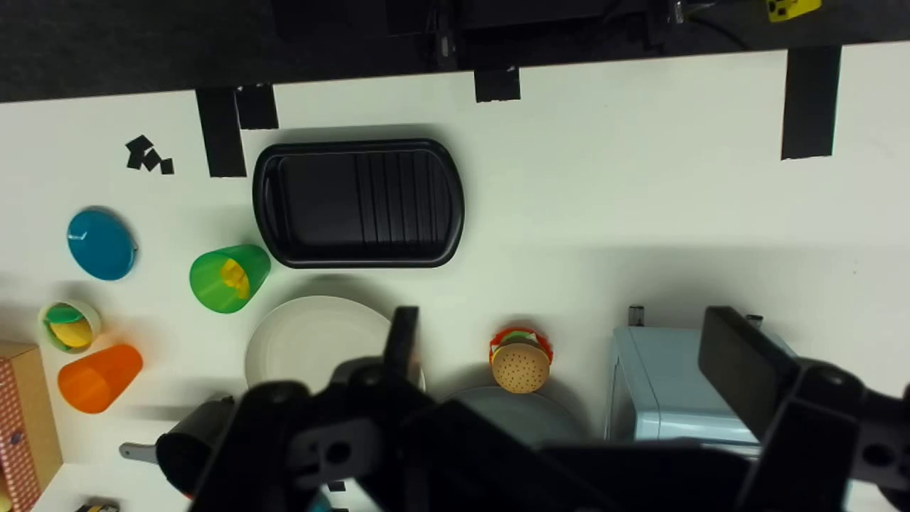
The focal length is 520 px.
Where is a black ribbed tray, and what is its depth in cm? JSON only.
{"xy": [359, 202], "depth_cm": 63.9}
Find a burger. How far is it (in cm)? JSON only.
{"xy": [522, 366], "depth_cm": 61.9}
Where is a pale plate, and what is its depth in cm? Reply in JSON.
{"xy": [320, 340], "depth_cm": 70.9}
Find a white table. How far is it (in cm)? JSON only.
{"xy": [662, 157], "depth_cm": 57.9}
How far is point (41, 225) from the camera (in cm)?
71.7
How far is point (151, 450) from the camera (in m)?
0.72
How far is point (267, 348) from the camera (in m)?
0.71
